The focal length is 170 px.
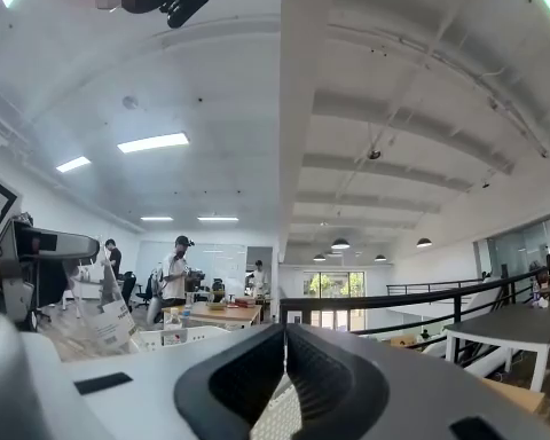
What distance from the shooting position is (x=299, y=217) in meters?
6.247

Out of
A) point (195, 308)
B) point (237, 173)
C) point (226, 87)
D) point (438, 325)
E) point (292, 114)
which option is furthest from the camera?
point (438, 325)

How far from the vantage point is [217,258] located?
5.765m

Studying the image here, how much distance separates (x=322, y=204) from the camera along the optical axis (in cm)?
553.7

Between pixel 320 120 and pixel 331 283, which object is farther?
pixel 331 283

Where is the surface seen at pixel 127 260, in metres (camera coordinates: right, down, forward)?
(-5.670, 1.406, 5.458)

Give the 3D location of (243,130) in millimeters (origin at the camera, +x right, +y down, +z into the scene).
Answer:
(-591, -1679, 3082)

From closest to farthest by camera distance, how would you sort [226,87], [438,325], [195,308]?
[195,308], [226,87], [438,325]

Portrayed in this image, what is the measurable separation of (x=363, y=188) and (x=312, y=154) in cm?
207.8

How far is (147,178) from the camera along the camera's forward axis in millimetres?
4431

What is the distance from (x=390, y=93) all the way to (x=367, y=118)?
53.8cm

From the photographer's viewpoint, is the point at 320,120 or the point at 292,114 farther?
the point at 320,120

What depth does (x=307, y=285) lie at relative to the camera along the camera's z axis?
6399 millimetres

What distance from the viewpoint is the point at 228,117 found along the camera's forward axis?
2.806m

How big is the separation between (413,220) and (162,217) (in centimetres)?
954.1

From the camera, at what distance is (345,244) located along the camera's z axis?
15.117 ft

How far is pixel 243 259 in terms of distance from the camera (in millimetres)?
5771

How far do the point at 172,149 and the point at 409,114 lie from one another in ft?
15.265

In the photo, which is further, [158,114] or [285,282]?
[285,282]

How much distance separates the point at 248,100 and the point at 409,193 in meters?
5.156

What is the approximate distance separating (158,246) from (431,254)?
10.444m

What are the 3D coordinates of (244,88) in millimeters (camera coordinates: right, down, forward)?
(-465, -1963, 2300)

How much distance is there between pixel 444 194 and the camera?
167.15 inches
